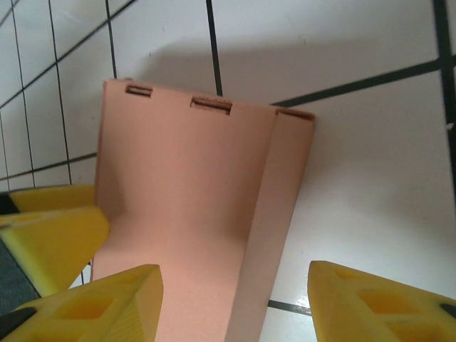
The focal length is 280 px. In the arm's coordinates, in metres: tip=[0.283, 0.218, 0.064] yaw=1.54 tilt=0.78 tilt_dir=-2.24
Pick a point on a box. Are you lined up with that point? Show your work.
Box: at (200, 171)
Where the gripper would land if lowered vertically: (301, 242)
Offset right in the image ≈ -0.024 m
Offset up in the image ≈ 0.035 m
Image right, in the arm's axes = (cos(yaw), sin(yaw)) = (cos(1.54), sin(1.54)) = (0.031, 1.000)
Image up, in the arm's axes = (-sin(yaw), cos(yaw)) = (-1.000, 0.031)
Move = offset right * image right + offset up * image up = -0.024 * (0.031, 1.000) + 0.035 * (-1.000, 0.031) = (-0.036, -0.023) m
New position = tip + move = (0.283, 0.218) + (-0.036, -0.023) = (0.247, 0.195) m
Distance to move = sqrt((-0.036)^2 + (-0.023)^2) = 0.043 m
Lined up (within 0.02 m)? 0.043 >= 0.02, so no
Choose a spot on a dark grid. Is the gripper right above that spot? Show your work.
Dark grid: at (444, 64)
Where the gripper would land if lowered vertically: (301, 242)
Offset right in the image ≈ 0.054 m
Offset up in the image ≈ 0.071 m
Image right, in the arm's axes = (cos(yaw), sin(yaw)) = (cos(1.54), sin(1.54)) = (0.031, 1.000)
Image up, in the arm's axes = (-sin(yaw), cos(yaw)) = (-1.000, 0.031)
Move = offset right * image right + offset up * image up = 0.054 * (0.031, 1.000) + 0.071 * (-1.000, 0.031) = (-0.069, 0.056) m
New position = tip + move = (0.283, 0.218) + (-0.069, 0.056) = (0.214, 0.274) m
Distance to move = sqrt((-0.069)^2 + 0.056^2) = 0.089 m
Lined up (within 0.02 m)? 0.089 >= 0.02, so no
